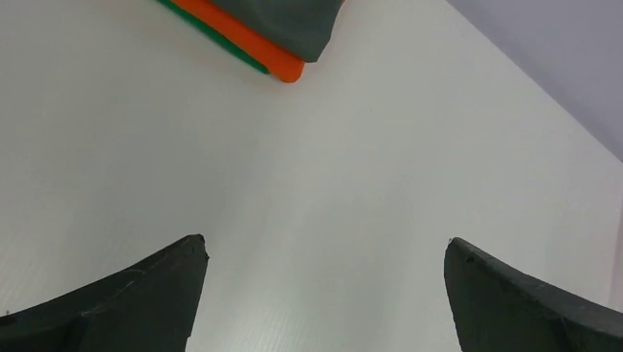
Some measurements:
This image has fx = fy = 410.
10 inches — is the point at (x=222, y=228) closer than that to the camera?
nope
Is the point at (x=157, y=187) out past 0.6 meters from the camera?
nope
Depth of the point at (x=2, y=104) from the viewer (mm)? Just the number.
314
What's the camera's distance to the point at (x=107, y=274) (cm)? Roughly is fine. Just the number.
33
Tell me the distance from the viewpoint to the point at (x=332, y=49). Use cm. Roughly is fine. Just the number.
46
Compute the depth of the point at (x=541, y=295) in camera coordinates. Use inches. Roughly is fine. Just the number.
4
